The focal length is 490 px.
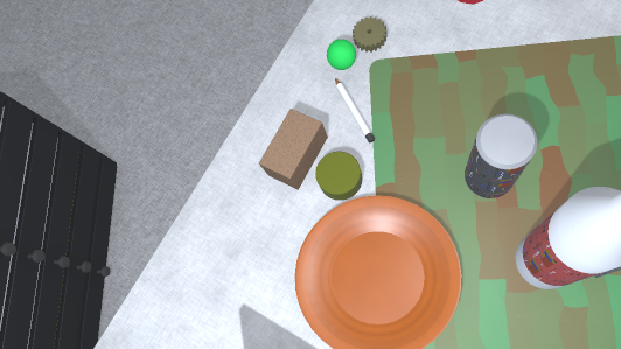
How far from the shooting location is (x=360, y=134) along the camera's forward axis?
69.7cm

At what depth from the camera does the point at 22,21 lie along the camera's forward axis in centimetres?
171.9

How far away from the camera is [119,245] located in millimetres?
1390

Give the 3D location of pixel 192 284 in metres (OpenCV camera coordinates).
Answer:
(-0.162, 0.151, 0.671)

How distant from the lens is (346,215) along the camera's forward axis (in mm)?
646

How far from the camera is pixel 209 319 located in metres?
0.651

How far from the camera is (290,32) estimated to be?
151.5 cm

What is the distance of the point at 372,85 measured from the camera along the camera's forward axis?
0.718 m

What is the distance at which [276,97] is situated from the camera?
74.2 centimetres

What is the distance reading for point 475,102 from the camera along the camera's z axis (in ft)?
2.230
